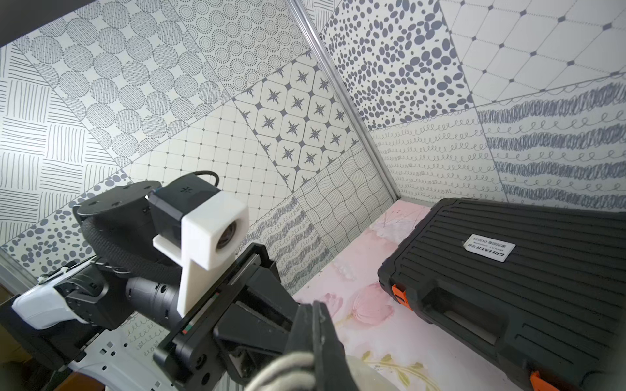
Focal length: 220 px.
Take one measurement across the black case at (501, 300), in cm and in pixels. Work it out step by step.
True size ≈ 27.8 cm
Opposite edges: (496, 365), (510, 204)
Apparent size = √((510 − 496)² + (365 − 204)²) = 162 px
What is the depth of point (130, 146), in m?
0.601
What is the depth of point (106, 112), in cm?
57.5
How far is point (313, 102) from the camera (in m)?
0.758
